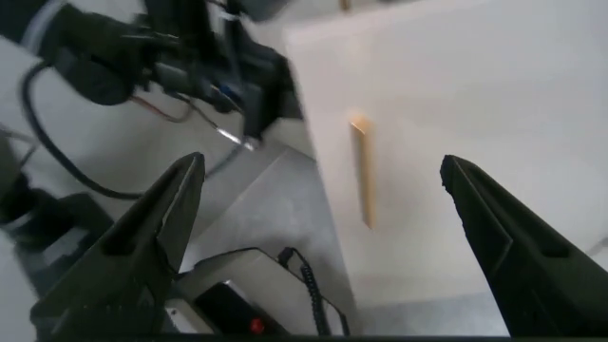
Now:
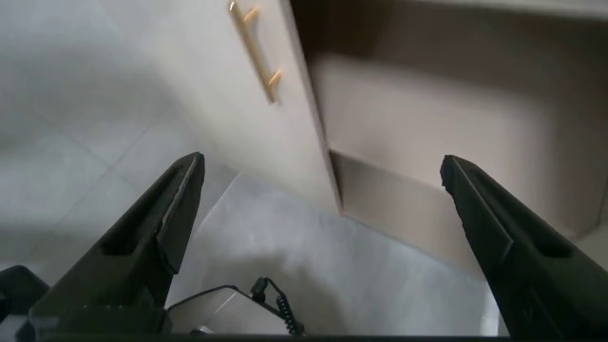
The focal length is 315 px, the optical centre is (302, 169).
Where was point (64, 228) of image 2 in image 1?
[120, 170]
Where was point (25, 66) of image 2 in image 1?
[127, 17]
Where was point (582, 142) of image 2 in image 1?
out of view
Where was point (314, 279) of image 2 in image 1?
[333, 260]
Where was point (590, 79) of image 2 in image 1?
out of view
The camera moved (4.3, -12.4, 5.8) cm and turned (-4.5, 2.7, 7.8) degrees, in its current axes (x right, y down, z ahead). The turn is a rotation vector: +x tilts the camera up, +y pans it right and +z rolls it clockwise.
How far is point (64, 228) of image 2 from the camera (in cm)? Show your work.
Same point in image 1: (120, 170)
Lens distortion: small
Corrected for the turn = (120, 170) rotated by (4.5, -2.7, -7.8) degrees = (100, 171)
Shift in y = 171 - 228 = -57 px
Pixels from centre = 171 - 169 = 2 px
Depth = (focal length * move down - pixels from centre * move ahead) / shift = (315 * (-12.4) - 2 * 5.8) / (-57) = (-3906 - 11.6) / (-57) = -3917.6 / (-57) = 68.7 cm
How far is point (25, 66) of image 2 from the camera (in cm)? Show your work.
Same point in image 1: (127, 17)
Lens distortion: small
Corrected for the turn = (127, 17) rotated by (4.5, -2.7, -7.8) degrees = (77, 9)
Shift in y = 9 - 66 = -57 px
Pixels from centre = 9 - 169 = -160 px
Depth = (focal length * move down - pixels from centre * move ahead) / shift = (315 * (-12.4) - (-160) * 5.8) / (-57) = (-3906 - (-928)) / (-57) = -2978 / (-57) = 52.2 cm
